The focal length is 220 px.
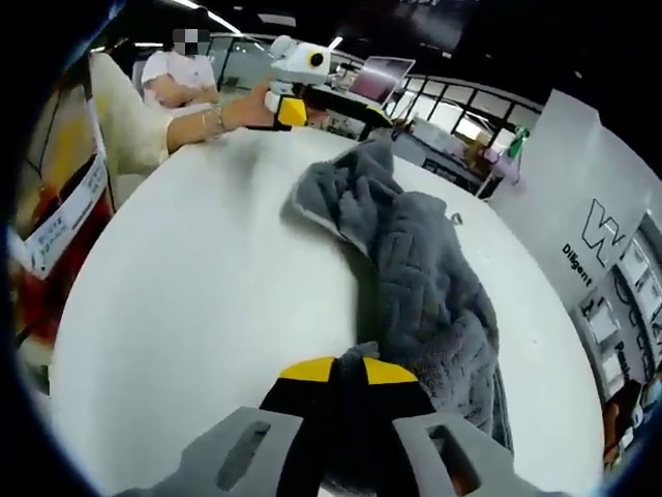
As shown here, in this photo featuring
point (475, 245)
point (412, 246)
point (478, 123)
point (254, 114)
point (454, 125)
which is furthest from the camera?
point (454, 125)

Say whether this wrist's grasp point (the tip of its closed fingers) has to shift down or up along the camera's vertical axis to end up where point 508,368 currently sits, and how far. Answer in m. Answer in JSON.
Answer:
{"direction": "down", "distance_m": 0.081}

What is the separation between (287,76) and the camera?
206mm

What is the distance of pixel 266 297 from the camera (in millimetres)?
156

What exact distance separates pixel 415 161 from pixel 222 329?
2.444 metres

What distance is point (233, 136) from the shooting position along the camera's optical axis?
36.0 centimetres

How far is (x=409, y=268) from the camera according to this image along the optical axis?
0.548 ft

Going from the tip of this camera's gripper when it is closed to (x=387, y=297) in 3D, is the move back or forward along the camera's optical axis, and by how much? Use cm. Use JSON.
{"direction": "forward", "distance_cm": 3.2}

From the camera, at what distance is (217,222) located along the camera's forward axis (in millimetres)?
189

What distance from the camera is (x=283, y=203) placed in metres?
0.250

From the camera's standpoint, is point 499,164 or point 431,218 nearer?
point 431,218

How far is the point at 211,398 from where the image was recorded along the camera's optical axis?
9.1cm

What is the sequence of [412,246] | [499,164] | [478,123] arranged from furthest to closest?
1. [478,123]
2. [499,164]
3. [412,246]

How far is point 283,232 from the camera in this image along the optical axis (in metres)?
0.215

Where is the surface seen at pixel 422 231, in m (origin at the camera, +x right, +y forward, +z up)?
(0.070, 0.186, 0.025)

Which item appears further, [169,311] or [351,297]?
[351,297]

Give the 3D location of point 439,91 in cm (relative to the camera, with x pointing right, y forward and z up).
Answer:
(239.6, 392.1, 421.2)

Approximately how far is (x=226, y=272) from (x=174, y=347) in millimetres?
73

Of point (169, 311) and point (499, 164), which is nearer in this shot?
point (169, 311)

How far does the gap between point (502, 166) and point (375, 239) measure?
2.307 meters

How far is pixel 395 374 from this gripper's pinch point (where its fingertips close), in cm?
4.4

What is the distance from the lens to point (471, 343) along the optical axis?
0.123 meters

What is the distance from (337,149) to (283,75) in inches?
12.18

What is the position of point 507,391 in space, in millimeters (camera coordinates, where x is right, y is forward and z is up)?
(189, 164, -153)

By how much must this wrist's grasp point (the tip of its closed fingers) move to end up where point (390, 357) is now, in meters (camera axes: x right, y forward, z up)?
(0.020, 0.006, -0.010)

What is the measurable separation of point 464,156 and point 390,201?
9.188 feet

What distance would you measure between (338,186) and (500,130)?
4.211 meters
